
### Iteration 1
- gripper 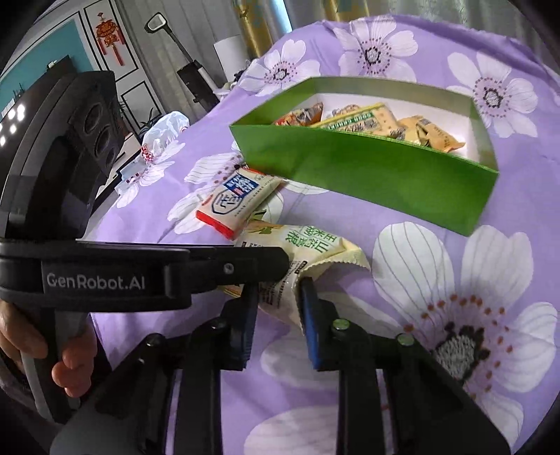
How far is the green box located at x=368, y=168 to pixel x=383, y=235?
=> 5.6 centimetres
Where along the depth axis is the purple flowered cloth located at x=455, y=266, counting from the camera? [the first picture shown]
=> 12.2 centimetres

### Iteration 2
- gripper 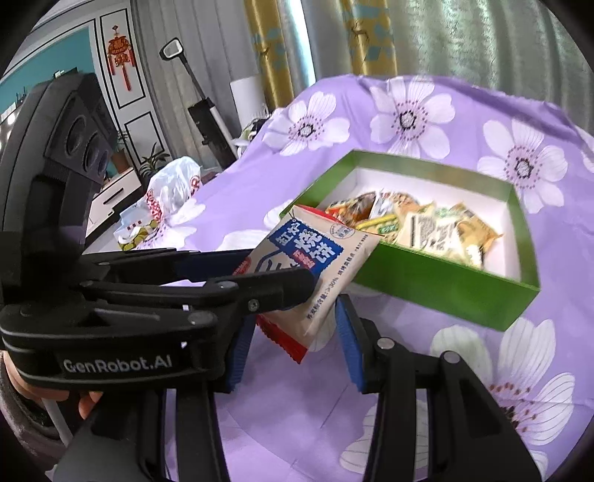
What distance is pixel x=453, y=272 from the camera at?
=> 14.8 centimetres
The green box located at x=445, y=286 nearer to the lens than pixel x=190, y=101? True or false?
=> true
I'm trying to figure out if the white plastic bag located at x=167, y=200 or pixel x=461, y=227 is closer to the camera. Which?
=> pixel x=461, y=227
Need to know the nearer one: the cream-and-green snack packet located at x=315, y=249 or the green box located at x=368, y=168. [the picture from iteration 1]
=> the cream-and-green snack packet

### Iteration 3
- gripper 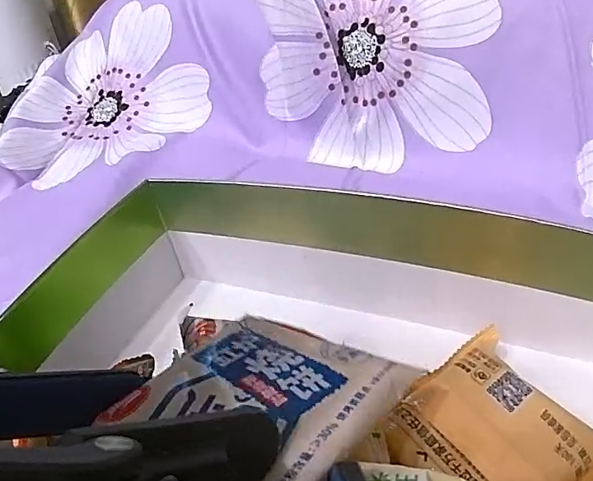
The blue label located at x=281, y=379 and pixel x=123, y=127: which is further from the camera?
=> pixel x=123, y=127
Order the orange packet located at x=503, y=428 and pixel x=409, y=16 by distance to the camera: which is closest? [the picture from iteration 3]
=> the orange packet located at x=503, y=428
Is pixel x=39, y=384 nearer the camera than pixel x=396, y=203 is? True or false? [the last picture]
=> true
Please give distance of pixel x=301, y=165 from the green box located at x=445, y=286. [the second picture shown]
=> 38.7 centimetres
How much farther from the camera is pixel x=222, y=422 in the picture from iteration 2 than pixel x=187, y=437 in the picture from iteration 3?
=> 5.1 centimetres
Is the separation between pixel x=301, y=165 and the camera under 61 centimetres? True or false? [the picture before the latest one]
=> true
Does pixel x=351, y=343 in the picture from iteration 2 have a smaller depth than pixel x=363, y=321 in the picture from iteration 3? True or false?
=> true
